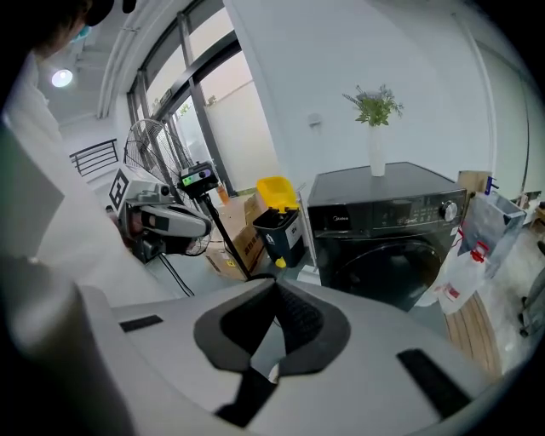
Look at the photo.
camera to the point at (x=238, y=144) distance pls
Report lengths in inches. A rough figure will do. Around 56in.
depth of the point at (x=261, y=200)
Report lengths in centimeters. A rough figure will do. Looks like 154cm.
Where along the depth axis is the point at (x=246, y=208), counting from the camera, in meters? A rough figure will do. Roughly 1.35m from the viewpoint.
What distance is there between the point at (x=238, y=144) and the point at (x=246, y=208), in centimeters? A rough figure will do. Roughly 82cm.
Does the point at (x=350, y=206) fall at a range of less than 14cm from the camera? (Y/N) N
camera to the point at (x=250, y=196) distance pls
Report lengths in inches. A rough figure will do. The point at (x=250, y=196) sits about 57in away.
